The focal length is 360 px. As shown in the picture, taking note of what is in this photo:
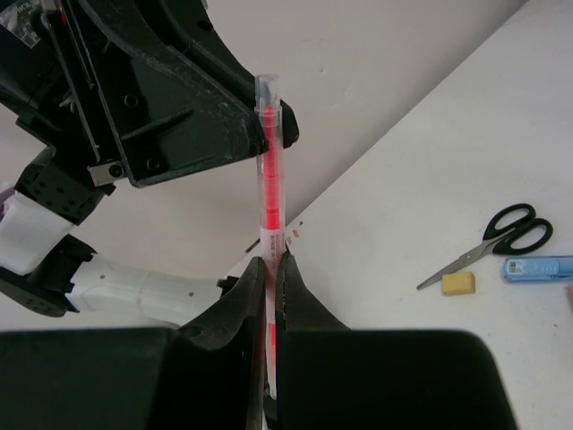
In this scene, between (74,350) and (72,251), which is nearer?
(74,350)

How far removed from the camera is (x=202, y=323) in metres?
0.079

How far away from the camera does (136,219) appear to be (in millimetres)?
696

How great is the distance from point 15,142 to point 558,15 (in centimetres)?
87.0

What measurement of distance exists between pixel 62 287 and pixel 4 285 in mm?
58

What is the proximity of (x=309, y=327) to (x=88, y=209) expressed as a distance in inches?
10.94

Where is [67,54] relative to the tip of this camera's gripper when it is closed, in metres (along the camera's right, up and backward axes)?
(-0.097, 0.095, -0.013)

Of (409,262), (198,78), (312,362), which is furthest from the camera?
(409,262)

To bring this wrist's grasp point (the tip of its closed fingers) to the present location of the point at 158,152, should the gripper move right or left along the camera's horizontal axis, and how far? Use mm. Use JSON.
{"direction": "left", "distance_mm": 56}

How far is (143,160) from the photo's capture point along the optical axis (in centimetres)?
16.3

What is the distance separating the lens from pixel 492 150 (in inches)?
18.87

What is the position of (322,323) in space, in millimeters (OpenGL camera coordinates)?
(8, -24, -78)

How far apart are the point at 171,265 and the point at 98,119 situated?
2.075 ft

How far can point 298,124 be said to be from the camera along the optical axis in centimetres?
67.9

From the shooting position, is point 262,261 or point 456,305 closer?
point 262,261

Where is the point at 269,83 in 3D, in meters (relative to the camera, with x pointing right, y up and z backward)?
(-0.007, 0.046, -0.121)

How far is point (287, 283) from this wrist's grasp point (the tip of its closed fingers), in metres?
0.041

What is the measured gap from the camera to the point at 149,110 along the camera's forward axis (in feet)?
0.525

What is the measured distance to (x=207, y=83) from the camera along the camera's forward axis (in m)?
0.126

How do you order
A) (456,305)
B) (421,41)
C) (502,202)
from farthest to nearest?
(421,41)
(502,202)
(456,305)

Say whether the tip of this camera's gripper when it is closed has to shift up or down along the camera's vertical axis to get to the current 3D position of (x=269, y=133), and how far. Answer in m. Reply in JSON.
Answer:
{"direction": "up", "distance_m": 0.048}

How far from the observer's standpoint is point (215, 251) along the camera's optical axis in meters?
0.771

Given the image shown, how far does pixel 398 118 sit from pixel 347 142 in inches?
4.52

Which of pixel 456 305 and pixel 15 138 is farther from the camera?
pixel 15 138

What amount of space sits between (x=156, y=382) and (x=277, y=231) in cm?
10.8

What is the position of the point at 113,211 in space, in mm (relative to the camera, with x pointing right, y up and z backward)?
(-338, 11, -680)

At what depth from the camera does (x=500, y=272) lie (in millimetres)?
375
